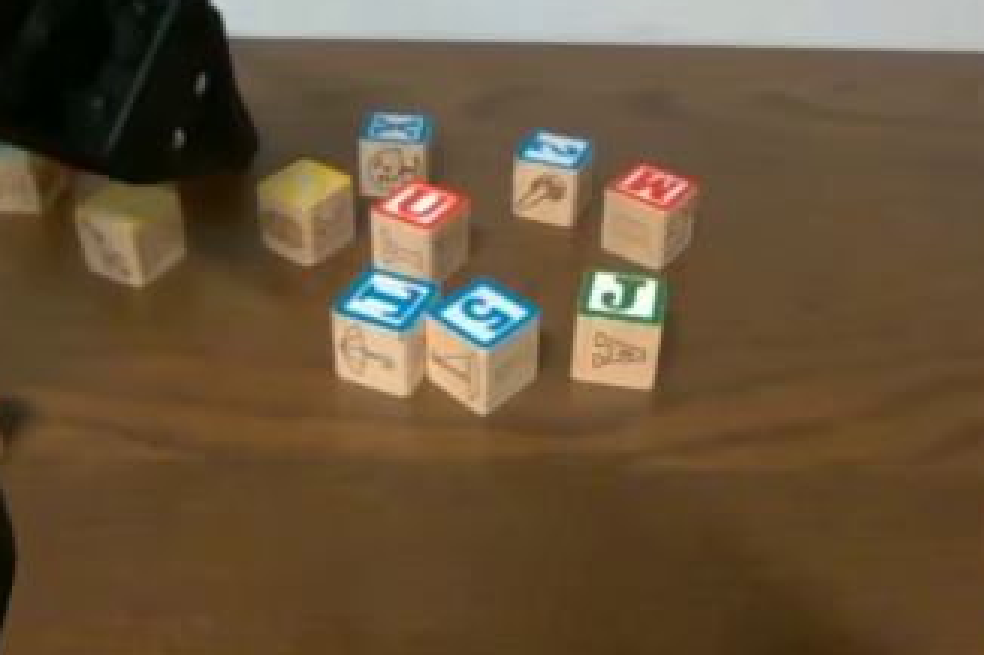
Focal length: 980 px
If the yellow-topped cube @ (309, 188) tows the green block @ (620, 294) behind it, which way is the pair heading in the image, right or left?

Left

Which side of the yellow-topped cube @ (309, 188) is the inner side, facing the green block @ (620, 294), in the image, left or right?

Right

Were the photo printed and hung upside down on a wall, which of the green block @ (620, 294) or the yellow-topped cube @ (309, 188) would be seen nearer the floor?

The yellow-topped cube

